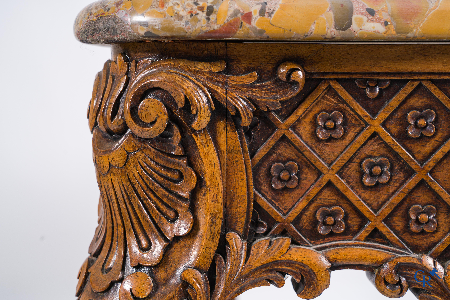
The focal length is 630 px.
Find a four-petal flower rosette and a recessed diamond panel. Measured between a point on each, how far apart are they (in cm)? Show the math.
Four-petal flower rosette: pixel (375, 171), depth: about 45.1 cm
Recessed diamond panel: pixel (330, 142), depth: about 45.0 cm
Difference across the image: about 3.8 cm
Depth difference = 45.1 - 45.0 = 0.1 cm
Total distance = sqrt(difference across the image^2 + depth difference^2) = sqrt(3.8^2 + 0.1^2) = 3.8 cm
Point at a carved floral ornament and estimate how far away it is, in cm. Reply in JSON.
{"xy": [372, 86], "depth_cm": 44.5}
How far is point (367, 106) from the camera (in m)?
0.449
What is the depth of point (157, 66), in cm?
43.3
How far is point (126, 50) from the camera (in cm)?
45.5
